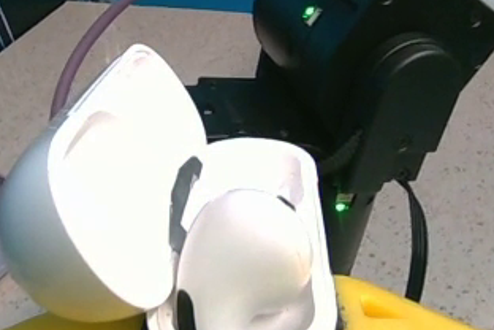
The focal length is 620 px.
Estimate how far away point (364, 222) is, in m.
0.246
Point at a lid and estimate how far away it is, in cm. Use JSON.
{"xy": [119, 146], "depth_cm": 7.6}
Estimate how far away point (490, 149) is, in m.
0.516
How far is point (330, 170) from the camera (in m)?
0.209
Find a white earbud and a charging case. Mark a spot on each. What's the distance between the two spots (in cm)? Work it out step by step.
White earbud: pixel (246, 253), depth: about 6.5 cm
Charging case: pixel (87, 229), depth: about 5.9 cm
Offset across the image: about 1.6 cm
Depth offset = 6.5 - 5.9 = 0.6 cm
Distance = sqrt(offset across the image^2 + depth offset^2) = sqrt(1.6^2 + 0.6^2) = 1.7 cm
